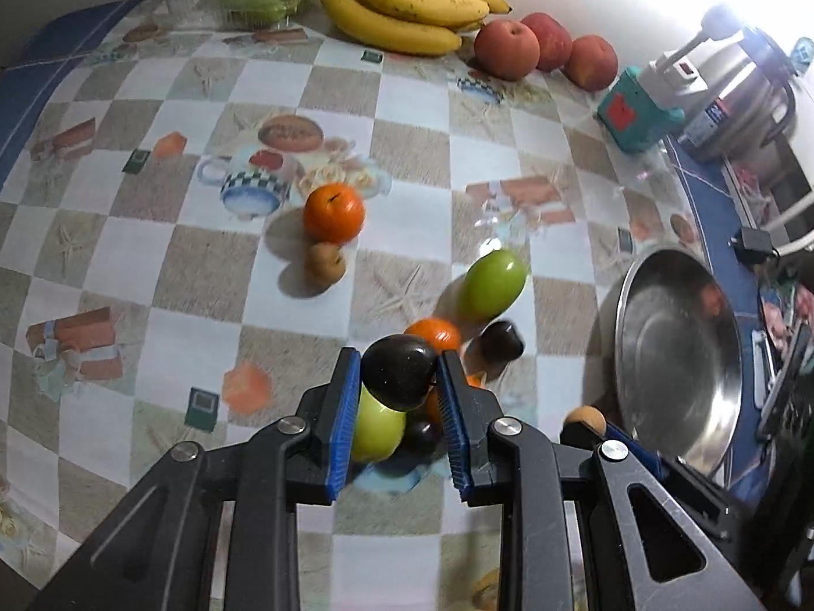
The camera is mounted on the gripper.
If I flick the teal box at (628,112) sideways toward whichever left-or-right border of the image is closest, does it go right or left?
right
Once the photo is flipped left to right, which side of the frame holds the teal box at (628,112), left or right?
left
